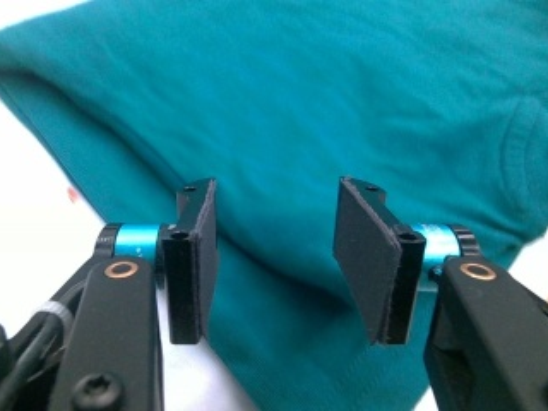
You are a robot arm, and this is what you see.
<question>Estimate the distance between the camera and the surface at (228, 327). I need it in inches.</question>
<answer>The surface at (228, 327) sits about 4.6 inches away.</answer>
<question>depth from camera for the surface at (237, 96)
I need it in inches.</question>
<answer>It's roughly 6.6 inches from the lens.</answer>
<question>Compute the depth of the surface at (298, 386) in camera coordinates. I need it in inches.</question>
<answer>4.4 inches, roughly.</answer>
